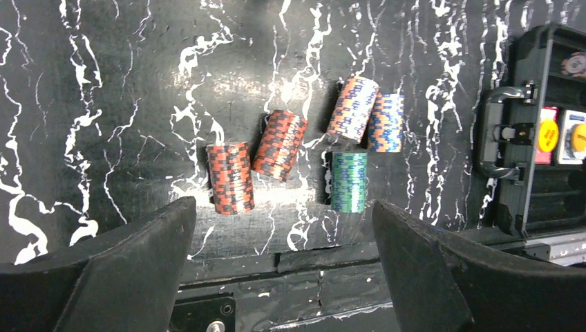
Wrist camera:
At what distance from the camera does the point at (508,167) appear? roughly 458 millimetres
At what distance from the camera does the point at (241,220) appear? roughly 328 millimetres
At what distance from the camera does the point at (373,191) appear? roughly 393 millimetres
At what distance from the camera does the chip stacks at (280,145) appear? roughly 294 millimetres
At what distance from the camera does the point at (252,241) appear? roughly 336 millimetres
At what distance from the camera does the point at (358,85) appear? roughly 323 millimetres
